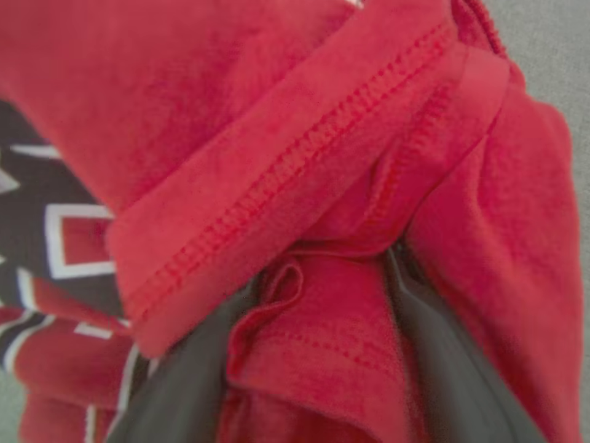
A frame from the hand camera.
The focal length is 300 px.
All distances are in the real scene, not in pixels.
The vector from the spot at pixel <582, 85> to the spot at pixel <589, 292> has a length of 9.5 centimeters.
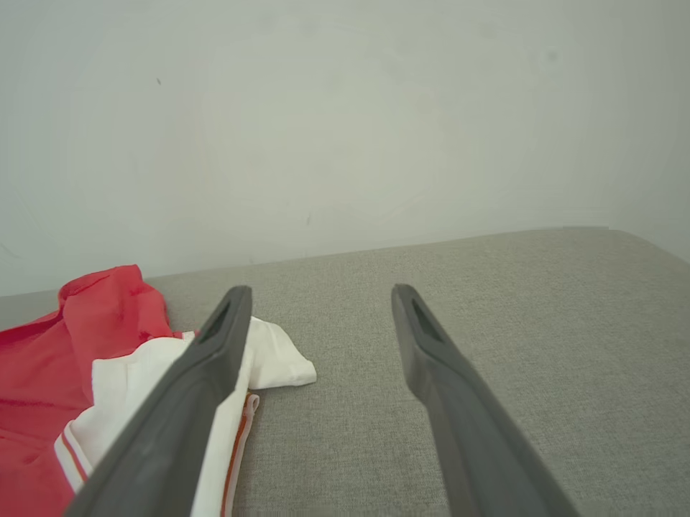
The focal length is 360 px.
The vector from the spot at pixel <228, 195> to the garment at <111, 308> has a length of 27.4 centimeters.
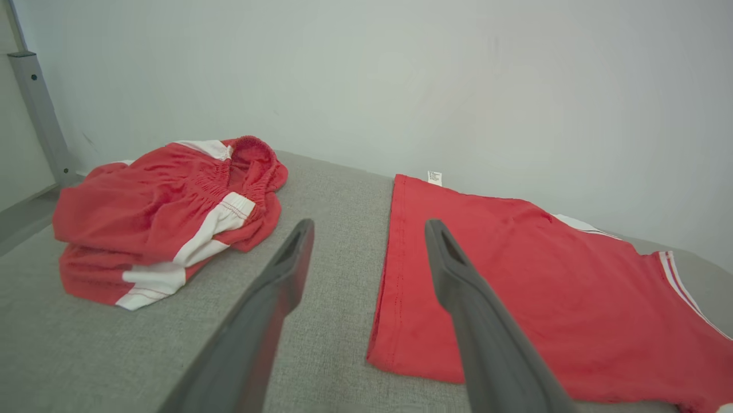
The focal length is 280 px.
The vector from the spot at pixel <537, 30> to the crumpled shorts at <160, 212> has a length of 60.6 centimeters.
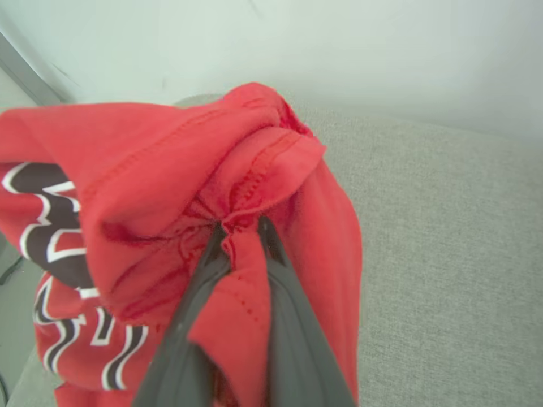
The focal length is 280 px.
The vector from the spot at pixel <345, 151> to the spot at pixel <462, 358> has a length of 17.8 centimeters.
